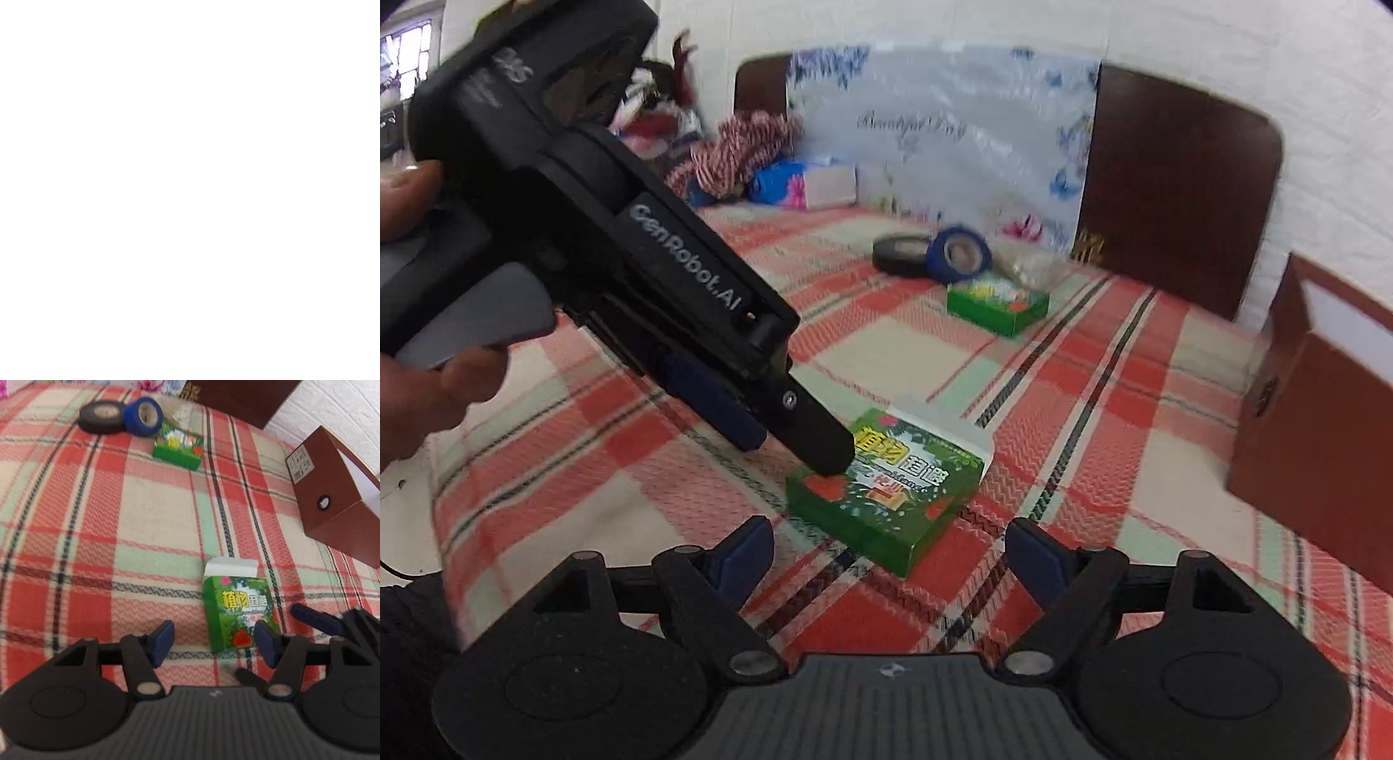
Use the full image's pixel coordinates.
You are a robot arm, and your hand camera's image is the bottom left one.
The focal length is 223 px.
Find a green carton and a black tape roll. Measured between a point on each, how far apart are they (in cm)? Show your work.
Green carton: pixel (239, 611), depth ~ 17.2 cm
Black tape roll: pixel (102, 417), depth ~ 20.3 cm
Difference across the image ~ 27.7 cm
Depth difference = 20.3 - 17.2 = 3.1 cm
Straight-line distance = sqrt(difference across the image**2 + depth difference**2) = sqrt(27.7**2 + 3.1**2) = 27.9 cm
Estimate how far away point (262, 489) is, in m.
0.308
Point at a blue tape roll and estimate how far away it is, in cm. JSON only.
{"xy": [143, 416], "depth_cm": 22.1}
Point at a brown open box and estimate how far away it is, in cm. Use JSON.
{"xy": [348, 499], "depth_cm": 24.4}
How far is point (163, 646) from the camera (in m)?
0.109
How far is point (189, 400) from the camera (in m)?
0.354
